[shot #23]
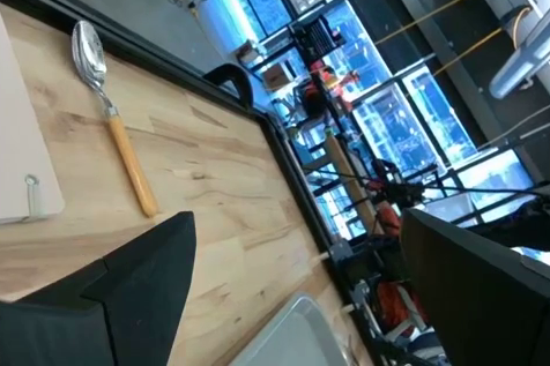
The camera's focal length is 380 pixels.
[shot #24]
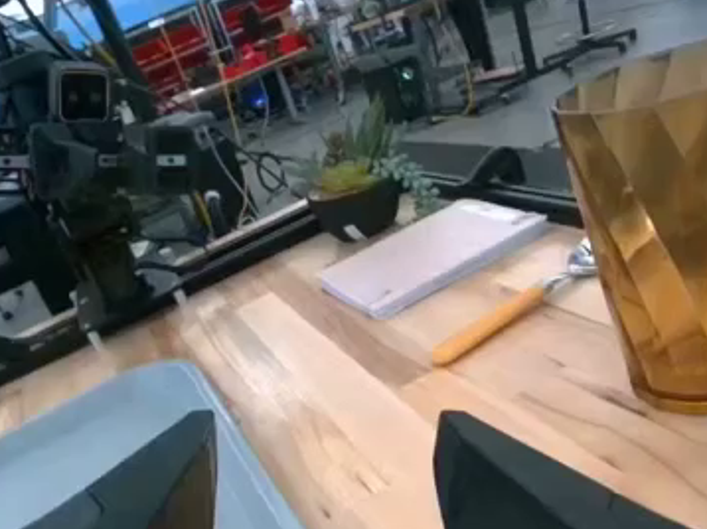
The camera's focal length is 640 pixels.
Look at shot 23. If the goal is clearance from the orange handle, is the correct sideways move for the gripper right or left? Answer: right
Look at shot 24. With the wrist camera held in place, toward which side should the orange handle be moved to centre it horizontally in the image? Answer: left
